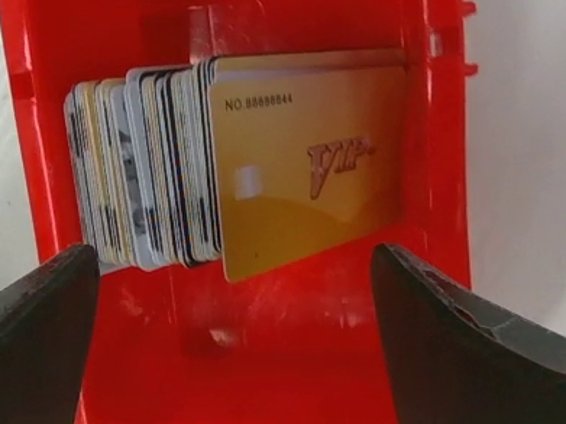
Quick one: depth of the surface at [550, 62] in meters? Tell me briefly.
About 0.217 meters from the camera.
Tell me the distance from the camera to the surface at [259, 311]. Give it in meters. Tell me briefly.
0.252 meters from the camera.
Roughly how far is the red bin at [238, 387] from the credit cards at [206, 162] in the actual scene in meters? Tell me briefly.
~0.110 meters
